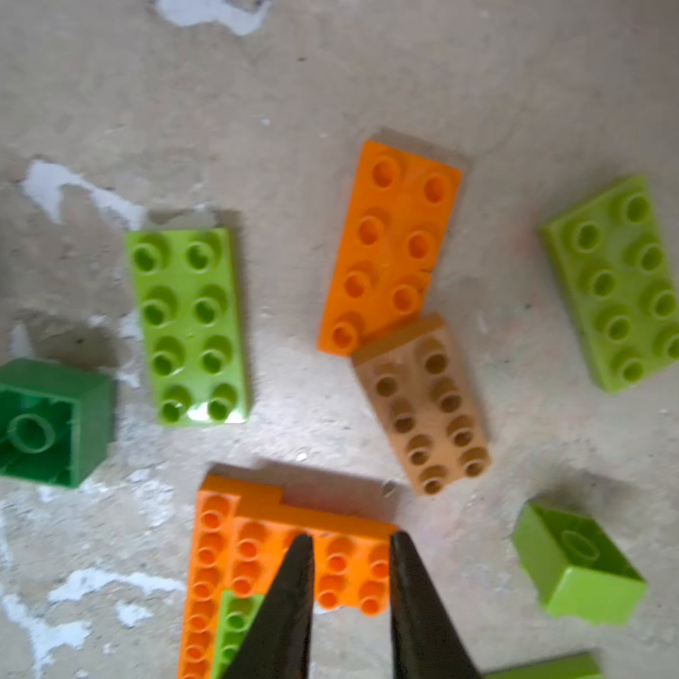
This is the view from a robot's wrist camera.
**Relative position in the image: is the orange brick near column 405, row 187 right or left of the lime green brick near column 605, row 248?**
Left.

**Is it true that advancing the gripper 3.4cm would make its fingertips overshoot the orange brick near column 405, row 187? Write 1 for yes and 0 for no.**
0

